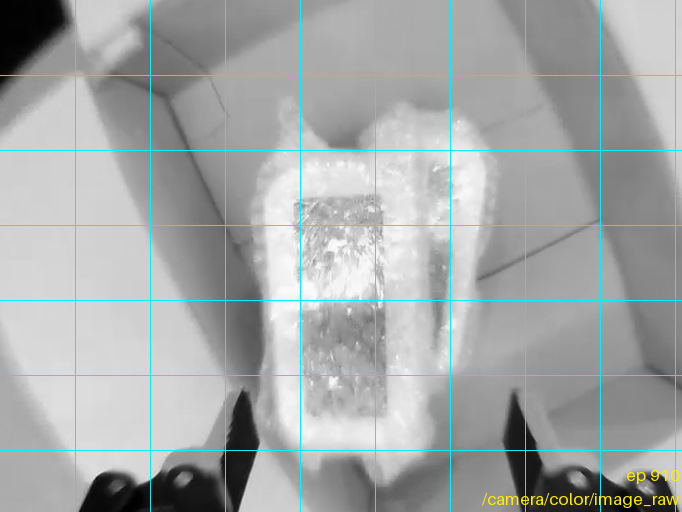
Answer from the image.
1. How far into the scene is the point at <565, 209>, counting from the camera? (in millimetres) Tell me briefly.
Estimated at 295 millimetres.
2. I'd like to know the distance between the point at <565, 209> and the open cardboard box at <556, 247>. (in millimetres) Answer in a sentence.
I'd say 28 millimetres.
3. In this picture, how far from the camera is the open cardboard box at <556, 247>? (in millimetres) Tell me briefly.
Around 299 millimetres.
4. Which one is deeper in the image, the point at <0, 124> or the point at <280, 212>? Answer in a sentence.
That's the point at <0, 124>.
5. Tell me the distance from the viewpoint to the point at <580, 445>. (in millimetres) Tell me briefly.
Approximately 263 millimetres.
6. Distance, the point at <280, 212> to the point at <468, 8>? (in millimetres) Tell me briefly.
Just about 204 millimetres.
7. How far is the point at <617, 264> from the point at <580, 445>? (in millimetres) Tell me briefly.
Around 135 millimetres, point to point.
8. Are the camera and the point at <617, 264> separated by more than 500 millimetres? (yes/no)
no
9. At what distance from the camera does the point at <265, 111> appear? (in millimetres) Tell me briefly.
Approximately 303 millimetres.
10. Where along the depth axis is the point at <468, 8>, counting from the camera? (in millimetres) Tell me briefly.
Roughly 279 millimetres.
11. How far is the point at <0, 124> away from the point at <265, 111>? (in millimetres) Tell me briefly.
Best guess: 263 millimetres.
